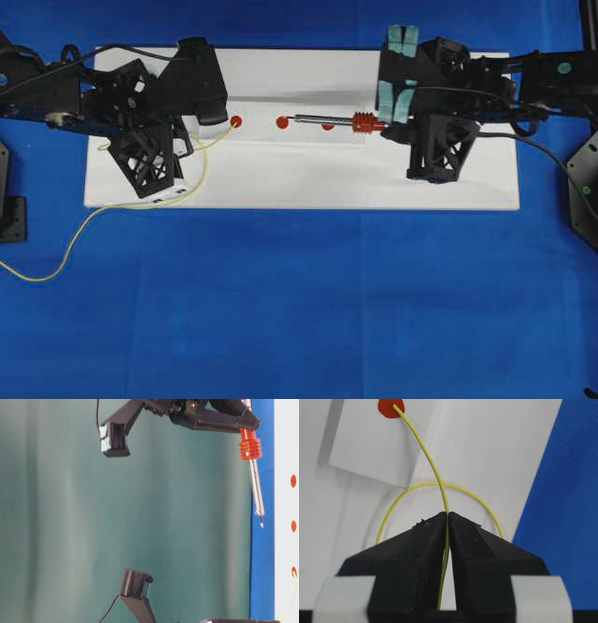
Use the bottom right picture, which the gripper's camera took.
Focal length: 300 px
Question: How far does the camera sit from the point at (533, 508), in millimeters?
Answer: 231 mm from the camera.

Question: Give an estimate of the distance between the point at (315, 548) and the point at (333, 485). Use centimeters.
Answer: approx 4.9 cm

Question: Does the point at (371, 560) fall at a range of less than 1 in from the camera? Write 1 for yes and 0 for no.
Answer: 0

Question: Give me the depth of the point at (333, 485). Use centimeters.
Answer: 21.1 cm or so.

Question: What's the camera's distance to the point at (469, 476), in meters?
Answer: Looks like 0.218 m.

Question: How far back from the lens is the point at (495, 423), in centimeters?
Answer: Its depth is about 21.3 cm.

